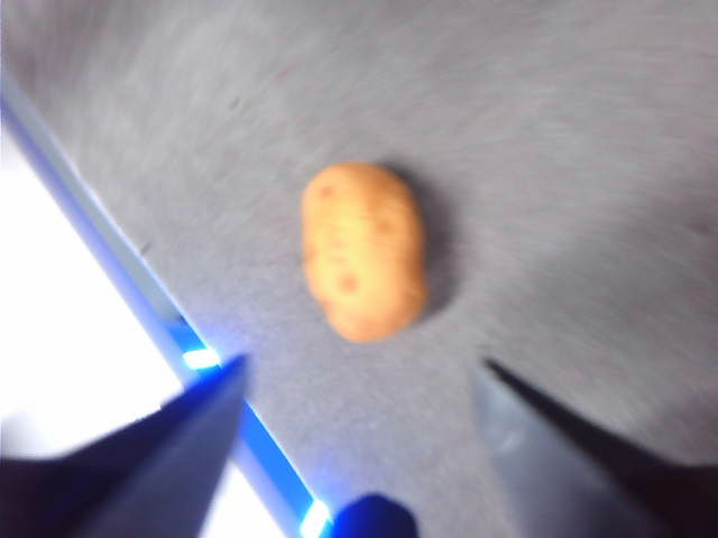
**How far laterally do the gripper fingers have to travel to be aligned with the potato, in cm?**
0.3 left

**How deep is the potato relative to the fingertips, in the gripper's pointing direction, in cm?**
12.4

